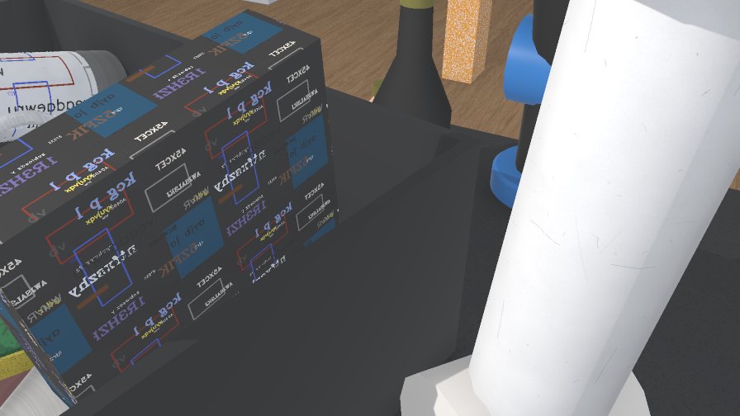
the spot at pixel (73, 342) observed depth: 334 mm
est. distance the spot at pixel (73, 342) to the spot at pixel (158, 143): 107 mm
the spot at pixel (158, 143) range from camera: 322 mm
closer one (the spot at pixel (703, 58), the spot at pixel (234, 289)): the spot at pixel (703, 58)
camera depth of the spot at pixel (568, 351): 326 mm
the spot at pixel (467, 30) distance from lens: 2765 mm
